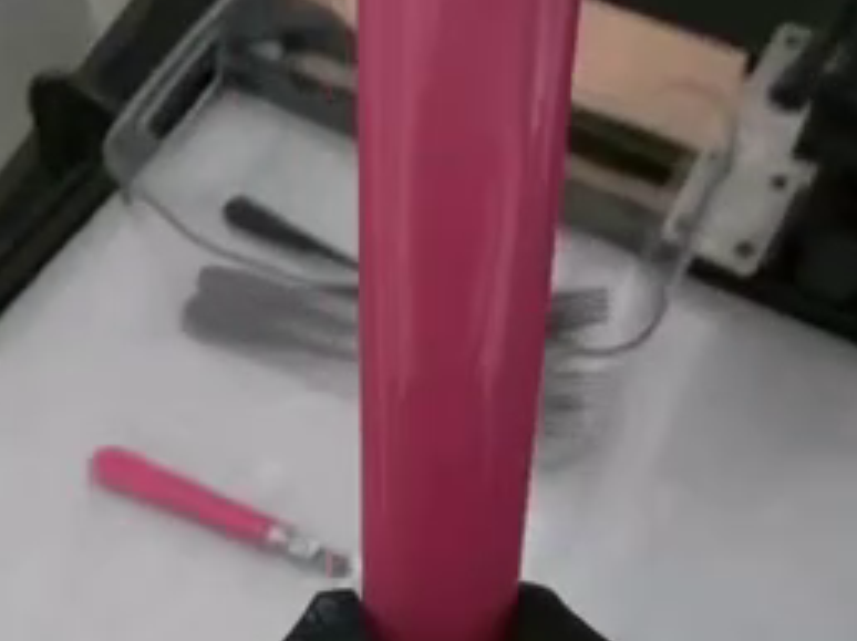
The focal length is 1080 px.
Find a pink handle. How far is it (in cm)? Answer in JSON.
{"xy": [124, 473], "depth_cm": 50.2}
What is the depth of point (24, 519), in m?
0.501
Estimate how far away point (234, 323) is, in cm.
55.1
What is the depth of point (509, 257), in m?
0.081
